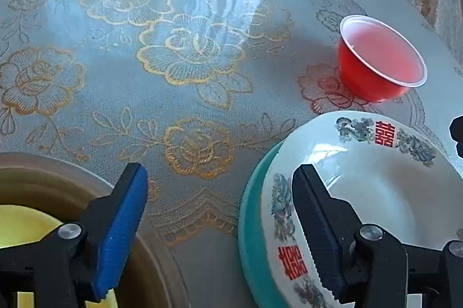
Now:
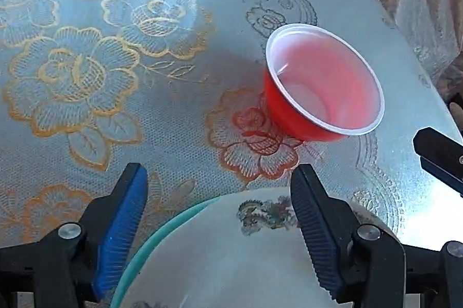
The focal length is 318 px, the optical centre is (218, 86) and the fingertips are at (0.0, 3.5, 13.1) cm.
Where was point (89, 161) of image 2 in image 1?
[216, 103]
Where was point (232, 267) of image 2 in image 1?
[333, 165]
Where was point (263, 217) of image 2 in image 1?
[352, 131]
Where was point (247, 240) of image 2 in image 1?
[342, 146]
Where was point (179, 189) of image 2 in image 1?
[285, 125]
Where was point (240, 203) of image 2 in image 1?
[336, 118]
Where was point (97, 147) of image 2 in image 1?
[220, 93]
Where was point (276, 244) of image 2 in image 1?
[361, 153]
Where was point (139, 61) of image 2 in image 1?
[243, 40]
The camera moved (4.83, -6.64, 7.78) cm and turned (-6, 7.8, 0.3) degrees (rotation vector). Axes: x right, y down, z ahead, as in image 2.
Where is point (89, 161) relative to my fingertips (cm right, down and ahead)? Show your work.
Match in image 1: (216, 103)
Lens distortion: too large to triangulate
Estimated depth ≈ 20.2 cm
Right of the camera ≈ -8.9 cm
Down from the camera ≈ 5.2 cm
From the fingertips = (right, down, depth) - fingertips = (-8.9, 5.2, 20.2) - (0.0, 3.5, 13.1) = (-8.9, 1.7, 7.1) cm
Between the fingers? no
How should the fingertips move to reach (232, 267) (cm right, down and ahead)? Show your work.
Match in image 1: (333, 165)
Lens distortion: too large to triangulate
Estimated depth ≈ 16.0 cm
Right of the camera ≈ 0.8 cm
Down from the camera ≈ 10.4 cm
From the fingertips = (right, down, depth) - fingertips = (0.8, 10.4, 16.0) - (0.0, 3.5, 13.1) = (0.8, 6.9, 2.9) cm
Between the fingers? no
